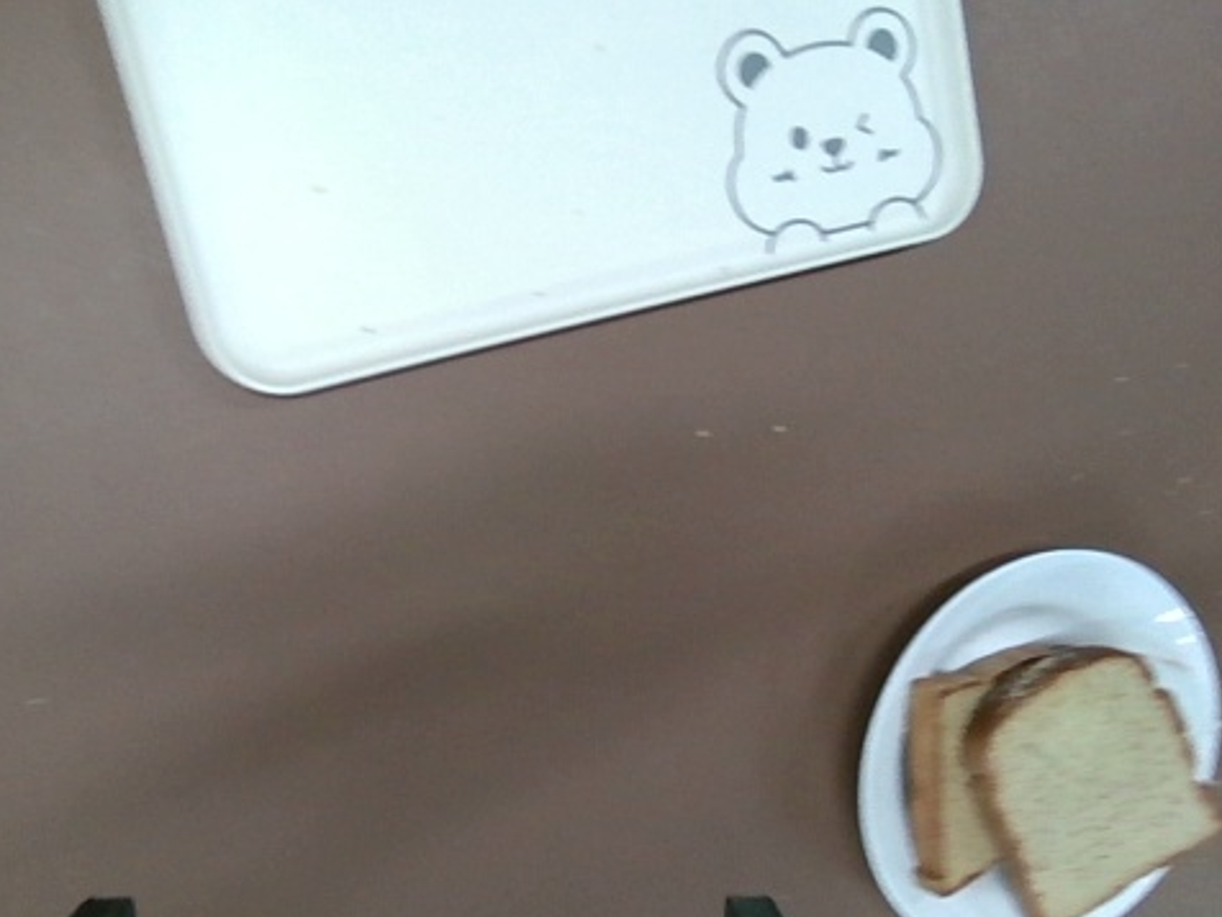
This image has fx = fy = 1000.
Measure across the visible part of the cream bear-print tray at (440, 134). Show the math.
True span: about 39.3 cm
Edges: (145, 154), (979, 154)
Apparent span = 979 - 145 = 834 px
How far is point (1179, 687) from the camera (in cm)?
53.6
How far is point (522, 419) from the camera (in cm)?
45.4
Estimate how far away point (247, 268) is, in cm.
41.5
